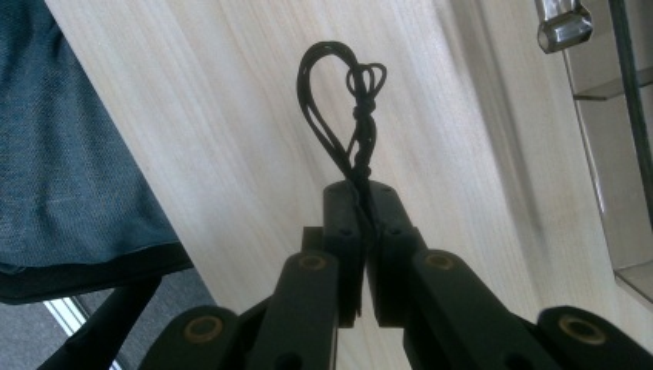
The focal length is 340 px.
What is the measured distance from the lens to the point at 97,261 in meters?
0.241

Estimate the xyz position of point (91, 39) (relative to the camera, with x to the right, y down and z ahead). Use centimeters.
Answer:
(-10.6, -6.6, 15.0)

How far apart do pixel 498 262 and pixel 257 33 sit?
0.517 feet

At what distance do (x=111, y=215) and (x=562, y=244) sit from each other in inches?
9.89

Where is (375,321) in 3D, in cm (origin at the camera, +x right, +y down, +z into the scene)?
(2.6, 7.4, 18.0)

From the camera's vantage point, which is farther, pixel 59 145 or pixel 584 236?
pixel 59 145

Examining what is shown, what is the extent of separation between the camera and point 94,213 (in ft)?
0.662

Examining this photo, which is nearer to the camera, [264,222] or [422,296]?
[422,296]

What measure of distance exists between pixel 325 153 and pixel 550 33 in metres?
0.094

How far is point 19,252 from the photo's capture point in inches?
8.27

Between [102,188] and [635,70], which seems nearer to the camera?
[635,70]

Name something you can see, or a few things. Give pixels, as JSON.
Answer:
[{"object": "looped black cord", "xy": [344, 100]}]

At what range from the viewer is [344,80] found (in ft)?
0.487

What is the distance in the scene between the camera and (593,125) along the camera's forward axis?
14.7 cm

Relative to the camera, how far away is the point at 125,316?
34.1 centimetres

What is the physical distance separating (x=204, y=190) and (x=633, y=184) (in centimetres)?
20.2

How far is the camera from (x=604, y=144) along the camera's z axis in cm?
14.9

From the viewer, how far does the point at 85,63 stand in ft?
0.501
